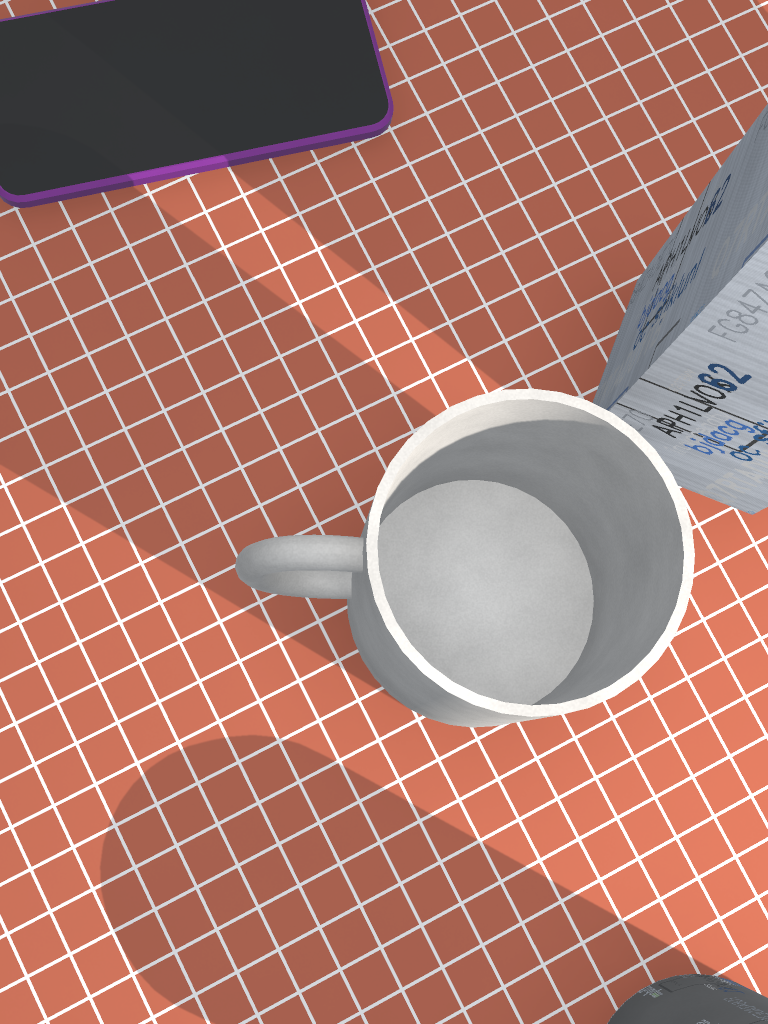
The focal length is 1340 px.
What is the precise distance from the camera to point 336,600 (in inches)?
18.45

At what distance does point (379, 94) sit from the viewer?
496 millimetres

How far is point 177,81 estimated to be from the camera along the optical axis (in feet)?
1.611

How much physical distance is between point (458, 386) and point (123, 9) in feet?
0.611

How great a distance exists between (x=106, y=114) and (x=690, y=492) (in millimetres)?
252

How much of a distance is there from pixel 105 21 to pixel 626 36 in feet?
0.647

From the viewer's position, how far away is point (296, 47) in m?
0.497

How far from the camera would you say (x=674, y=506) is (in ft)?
1.208

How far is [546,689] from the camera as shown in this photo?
464 millimetres

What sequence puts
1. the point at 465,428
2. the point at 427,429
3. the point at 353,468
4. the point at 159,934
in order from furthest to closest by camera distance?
the point at 353,468
the point at 159,934
the point at 465,428
the point at 427,429

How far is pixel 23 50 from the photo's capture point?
48.9 cm

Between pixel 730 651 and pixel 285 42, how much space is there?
275 mm

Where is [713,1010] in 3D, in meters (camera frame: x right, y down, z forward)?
(0.097, 0.146, 0.394)

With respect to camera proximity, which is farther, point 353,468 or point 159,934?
point 353,468

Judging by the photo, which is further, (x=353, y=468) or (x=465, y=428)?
(x=353, y=468)

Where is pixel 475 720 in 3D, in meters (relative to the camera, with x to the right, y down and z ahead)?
(0.028, 0.064, 0.410)

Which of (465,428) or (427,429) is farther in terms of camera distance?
(465,428)

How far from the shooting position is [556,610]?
0.470m

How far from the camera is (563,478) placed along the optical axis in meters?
0.438

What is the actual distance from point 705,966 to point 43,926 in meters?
0.222

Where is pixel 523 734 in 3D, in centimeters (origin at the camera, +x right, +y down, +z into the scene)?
(4.8, 7.7, 46.5)

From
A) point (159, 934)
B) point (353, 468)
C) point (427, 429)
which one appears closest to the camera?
point (427, 429)

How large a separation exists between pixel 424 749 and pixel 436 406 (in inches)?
4.80
